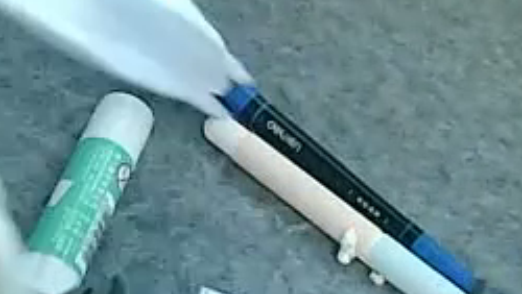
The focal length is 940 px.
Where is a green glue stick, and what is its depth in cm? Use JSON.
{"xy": [61, 245], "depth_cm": 26.9}
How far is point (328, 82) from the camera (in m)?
0.364
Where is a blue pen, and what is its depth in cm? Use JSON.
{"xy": [247, 105], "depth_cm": 33.0}
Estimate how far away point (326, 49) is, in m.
0.376
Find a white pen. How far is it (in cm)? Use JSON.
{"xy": [360, 240], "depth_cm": 30.8}
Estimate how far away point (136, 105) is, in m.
0.314
